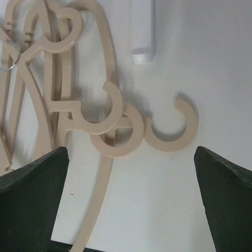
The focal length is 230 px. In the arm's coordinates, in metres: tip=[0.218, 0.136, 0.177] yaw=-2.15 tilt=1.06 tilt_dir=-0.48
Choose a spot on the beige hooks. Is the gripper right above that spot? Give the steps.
Beige hooks: pixel (170, 146)
Where the gripper would land: (154, 157)
Gap right in the image ≈ 0.023 m
Gap up in the image ≈ 0.015 m
Image right, in the arm's axes = (cos(yaw), sin(yaw)) = (cos(-2.15), sin(-2.15)) = (-0.547, -0.837)
Image up, in the arm's axes = (-sin(yaw), cos(yaw)) = (0.837, -0.547)
Move = gap right × image right + gap up × image up = 0.023 × (-0.547, -0.837) + 0.015 × (0.837, -0.547) = (0.000, -0.027) m
Target = tip + move = (0.218, 0.136) + (0.000, -0.027) = (0.218, 0.109) m
Distance to move = √(0.000² + (-0.027)²) = 0.027 m
Lined up (within 0.02 m)? 0.027 ≥ 0.02, so no
